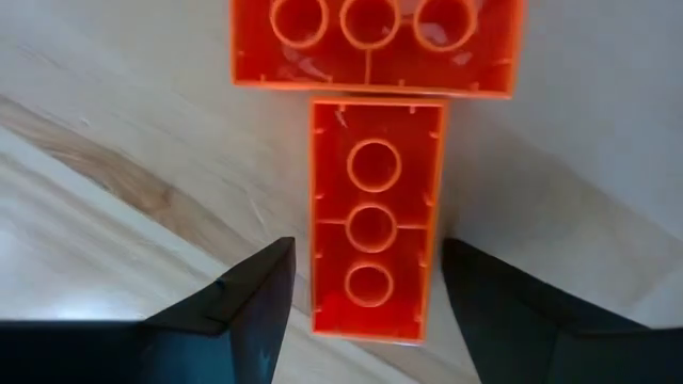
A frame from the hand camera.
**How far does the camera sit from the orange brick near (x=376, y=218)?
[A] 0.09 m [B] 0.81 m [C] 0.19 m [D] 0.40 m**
[A] 0.09 m

